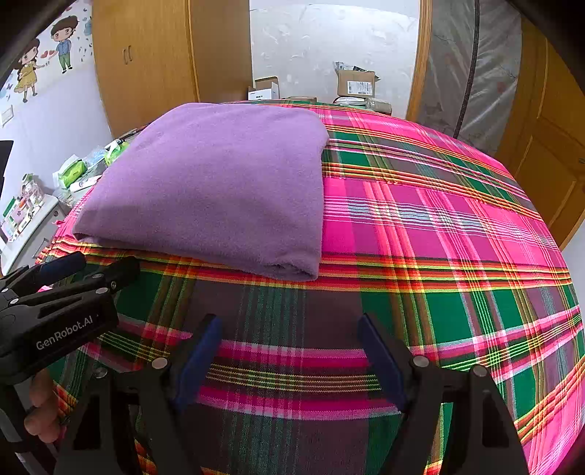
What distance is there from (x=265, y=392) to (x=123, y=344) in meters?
0.097

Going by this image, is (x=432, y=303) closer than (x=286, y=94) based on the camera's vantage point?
Yes

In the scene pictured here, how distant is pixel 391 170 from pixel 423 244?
0.116 metres

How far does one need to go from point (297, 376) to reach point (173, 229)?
0.394ft

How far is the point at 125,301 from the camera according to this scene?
128 millimetres

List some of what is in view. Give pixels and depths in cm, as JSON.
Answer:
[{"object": "garment", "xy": [216, 182], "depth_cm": 14.5}]

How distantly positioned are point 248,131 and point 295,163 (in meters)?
0.063

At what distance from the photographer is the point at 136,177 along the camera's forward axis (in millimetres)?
147

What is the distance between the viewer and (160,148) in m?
0.164

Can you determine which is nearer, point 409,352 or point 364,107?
point 409,352

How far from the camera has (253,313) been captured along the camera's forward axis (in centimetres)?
12.7

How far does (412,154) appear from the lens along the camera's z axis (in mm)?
269

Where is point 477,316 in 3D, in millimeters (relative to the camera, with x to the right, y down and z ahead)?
(137, 44, 118)

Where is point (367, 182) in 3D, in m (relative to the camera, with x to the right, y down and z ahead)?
(0.079, -0.076, 0.212)

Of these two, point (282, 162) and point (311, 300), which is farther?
point (282, 162)

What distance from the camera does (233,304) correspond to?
130mm

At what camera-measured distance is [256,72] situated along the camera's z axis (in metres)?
1.043

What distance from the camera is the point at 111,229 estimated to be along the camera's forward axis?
0.462 feet
